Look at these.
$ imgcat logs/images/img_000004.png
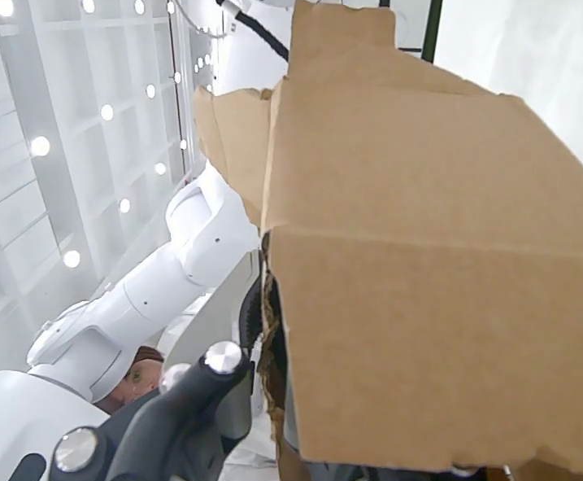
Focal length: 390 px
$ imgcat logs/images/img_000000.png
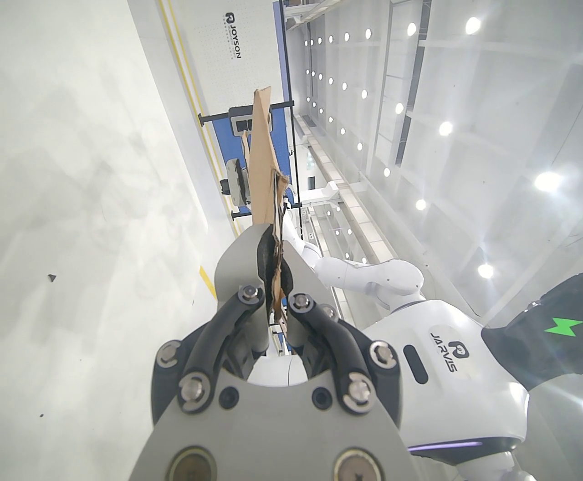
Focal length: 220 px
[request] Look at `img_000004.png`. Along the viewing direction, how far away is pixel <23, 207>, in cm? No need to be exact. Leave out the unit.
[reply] 433
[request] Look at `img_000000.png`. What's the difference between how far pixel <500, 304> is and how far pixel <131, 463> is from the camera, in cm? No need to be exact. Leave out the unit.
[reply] 325
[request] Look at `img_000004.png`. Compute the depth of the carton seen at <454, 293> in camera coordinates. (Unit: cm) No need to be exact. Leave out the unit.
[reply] 6
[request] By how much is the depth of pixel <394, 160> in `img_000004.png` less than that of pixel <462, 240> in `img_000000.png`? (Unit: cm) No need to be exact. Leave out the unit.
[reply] 390
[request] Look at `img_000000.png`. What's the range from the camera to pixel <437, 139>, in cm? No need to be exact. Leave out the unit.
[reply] 405
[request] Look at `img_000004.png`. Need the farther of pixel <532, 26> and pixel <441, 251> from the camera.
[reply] pixel <532, 26>
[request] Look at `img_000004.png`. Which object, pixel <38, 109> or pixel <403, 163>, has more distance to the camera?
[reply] pixel <38, 109>
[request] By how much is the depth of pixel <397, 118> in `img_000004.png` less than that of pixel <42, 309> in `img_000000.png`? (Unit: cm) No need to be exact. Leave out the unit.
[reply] 8
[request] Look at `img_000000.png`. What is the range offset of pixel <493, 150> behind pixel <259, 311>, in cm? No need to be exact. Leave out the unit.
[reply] 307
